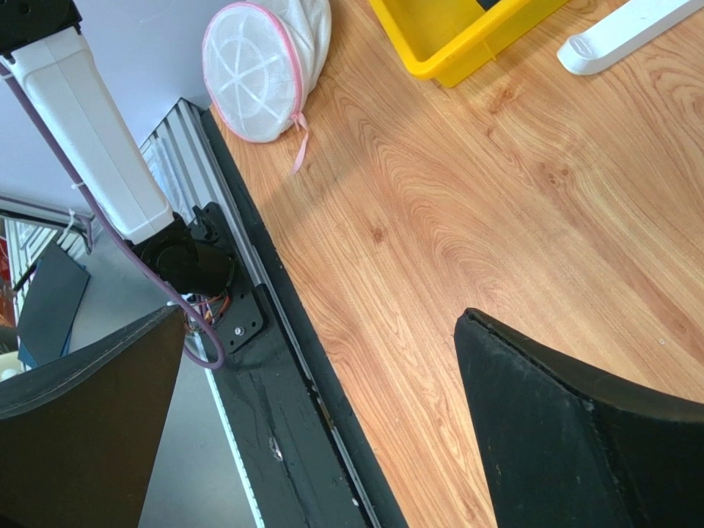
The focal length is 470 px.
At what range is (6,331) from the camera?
1.468m

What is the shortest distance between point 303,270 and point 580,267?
0.906 ft

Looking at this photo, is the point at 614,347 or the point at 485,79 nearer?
the point at 614,347

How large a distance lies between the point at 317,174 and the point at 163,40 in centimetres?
31.4

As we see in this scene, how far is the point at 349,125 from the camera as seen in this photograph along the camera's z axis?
528 millimetres

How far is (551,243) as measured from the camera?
1.291 feet

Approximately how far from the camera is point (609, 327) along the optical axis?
362 mm

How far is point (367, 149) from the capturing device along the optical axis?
51.0 cm

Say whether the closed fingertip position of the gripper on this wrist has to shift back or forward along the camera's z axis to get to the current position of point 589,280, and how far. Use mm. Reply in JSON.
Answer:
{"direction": "forward", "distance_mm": 226}

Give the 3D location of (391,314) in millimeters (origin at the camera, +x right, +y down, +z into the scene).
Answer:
(37, 48, 460)

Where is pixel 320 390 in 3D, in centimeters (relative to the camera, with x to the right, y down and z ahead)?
(-3.5, 13.5, 50.4)

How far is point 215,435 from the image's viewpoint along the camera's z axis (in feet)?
1.811

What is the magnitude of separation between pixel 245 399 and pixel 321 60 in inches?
15.67

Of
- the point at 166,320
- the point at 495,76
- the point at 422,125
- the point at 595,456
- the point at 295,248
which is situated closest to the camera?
the point at 595,456

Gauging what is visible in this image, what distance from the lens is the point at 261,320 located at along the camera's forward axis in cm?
53.6

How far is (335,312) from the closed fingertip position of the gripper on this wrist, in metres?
0.348

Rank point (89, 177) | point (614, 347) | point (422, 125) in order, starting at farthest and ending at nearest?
point (422, 125) > point (89, 177) > point (614, 347)

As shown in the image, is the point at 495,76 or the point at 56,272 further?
the point at 56,272

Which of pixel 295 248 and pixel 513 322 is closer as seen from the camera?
pixel 513 322

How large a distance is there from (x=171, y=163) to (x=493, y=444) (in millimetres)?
688

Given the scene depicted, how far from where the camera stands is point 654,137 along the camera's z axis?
0.367 m

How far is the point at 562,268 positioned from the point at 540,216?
0.154ft

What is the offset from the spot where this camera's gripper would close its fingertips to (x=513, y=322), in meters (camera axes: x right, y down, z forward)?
(0.144, 0.031, 0.250)

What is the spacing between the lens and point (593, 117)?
393mm

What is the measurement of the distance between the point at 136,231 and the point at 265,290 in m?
0.167

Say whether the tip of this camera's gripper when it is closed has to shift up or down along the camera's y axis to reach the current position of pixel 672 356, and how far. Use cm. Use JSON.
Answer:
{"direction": "down", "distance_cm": 4.7}

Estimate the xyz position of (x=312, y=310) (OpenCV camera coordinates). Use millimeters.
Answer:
(-44, 50, 513)
